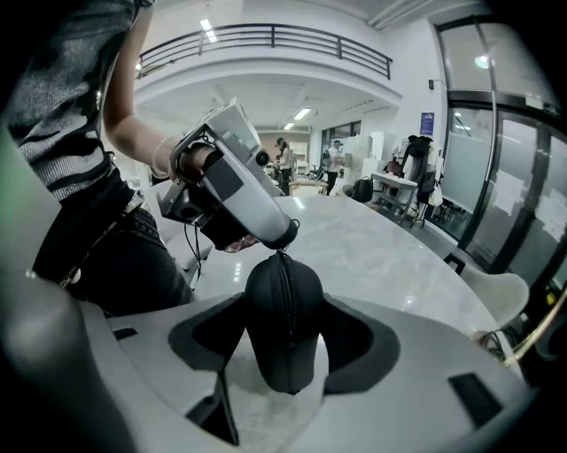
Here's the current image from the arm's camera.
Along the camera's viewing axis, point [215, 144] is 0.105 m out.
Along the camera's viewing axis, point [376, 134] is 2.242 m out.
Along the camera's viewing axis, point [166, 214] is 0.119 m out.
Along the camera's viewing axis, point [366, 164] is 2.625 m out.
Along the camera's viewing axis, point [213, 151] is 0.106 m out.
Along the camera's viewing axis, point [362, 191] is 1.846 m out.
